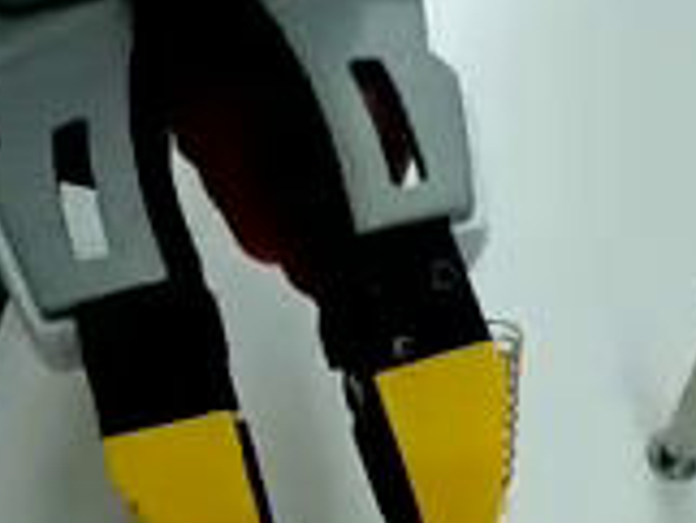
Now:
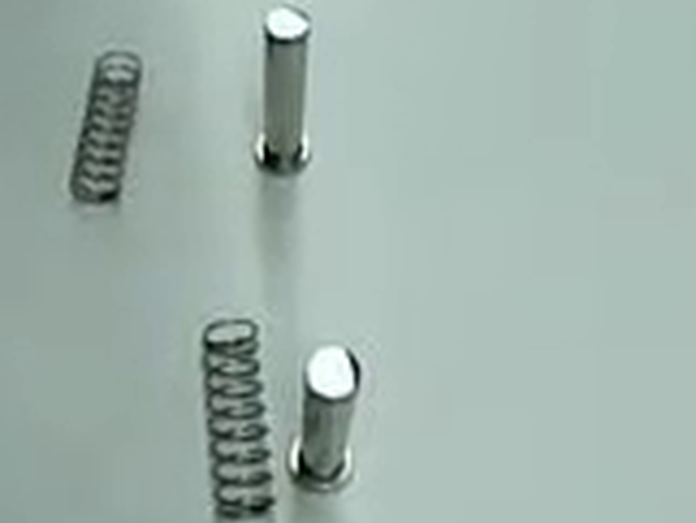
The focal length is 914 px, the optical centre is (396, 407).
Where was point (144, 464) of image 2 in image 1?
out of view
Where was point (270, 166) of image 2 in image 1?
[664, 468]
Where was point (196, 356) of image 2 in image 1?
out of view
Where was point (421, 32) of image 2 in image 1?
out of view
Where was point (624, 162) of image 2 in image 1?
out of view
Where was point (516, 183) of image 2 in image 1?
out of view
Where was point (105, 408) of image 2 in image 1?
out of view
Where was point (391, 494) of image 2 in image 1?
out of view
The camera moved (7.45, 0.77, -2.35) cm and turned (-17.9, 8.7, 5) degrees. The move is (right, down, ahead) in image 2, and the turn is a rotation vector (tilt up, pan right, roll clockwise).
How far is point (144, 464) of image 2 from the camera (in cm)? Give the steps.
In image 1: out of view, so can't triangulate
Estimated depth ~ 23.5 cm
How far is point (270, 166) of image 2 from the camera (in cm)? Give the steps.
In image 1: (664, 468)
Lens distortion: too large to triangulate
Estimated depth ~ 27.5 cm
